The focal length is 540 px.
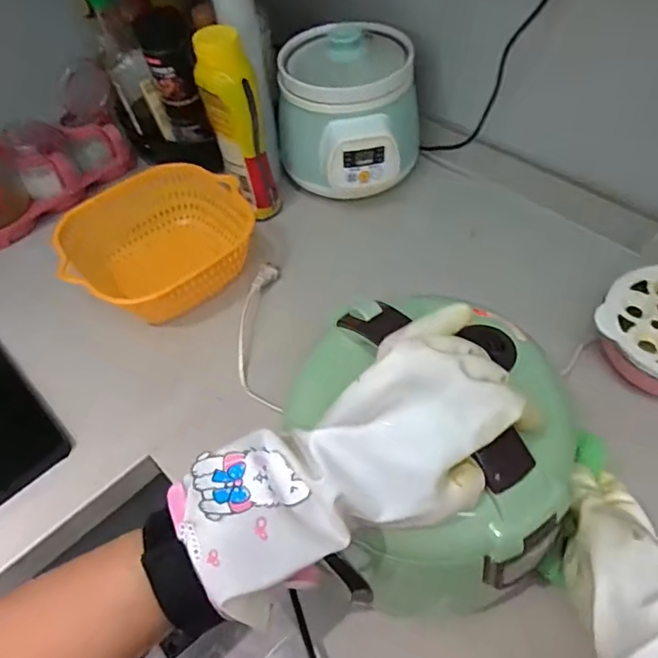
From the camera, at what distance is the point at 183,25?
0.71 metres

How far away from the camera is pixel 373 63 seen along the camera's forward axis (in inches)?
27.89

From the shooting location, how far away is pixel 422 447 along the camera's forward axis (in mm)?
287

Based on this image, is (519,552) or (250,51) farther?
(250,51)

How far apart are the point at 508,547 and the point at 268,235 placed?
1.911ft

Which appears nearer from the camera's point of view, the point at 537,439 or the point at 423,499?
the point at 423,499

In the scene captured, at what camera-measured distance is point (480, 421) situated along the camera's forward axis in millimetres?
286

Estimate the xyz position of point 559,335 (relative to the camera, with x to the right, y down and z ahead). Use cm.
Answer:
(31.3, 0.9, 73.9)

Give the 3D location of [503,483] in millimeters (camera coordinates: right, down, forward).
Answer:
(102, 90, 318)

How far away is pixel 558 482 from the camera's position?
0.34m

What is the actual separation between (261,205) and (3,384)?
0.42 metres

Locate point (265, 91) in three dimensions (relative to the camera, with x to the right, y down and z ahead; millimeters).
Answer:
(-90, -333, 763)

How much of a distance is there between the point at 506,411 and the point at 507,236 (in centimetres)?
54.7

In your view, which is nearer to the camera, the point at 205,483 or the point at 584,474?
the point at 205,483

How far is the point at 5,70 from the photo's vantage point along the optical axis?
1.11m

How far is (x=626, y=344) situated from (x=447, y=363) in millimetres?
328

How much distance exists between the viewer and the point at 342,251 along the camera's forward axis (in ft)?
2.65

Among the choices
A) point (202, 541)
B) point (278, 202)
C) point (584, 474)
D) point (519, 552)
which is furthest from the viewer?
point (278, 202)

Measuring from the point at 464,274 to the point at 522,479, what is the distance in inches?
20.11

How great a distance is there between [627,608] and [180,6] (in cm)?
89.8

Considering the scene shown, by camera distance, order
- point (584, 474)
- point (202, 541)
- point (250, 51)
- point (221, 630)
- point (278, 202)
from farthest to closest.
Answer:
point (221, 630) → point (278, 202) → point (250, 51) → point (584, 474) → point (202, 541)

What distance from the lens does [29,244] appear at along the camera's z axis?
0.80 metres

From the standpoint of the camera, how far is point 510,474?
0.32m
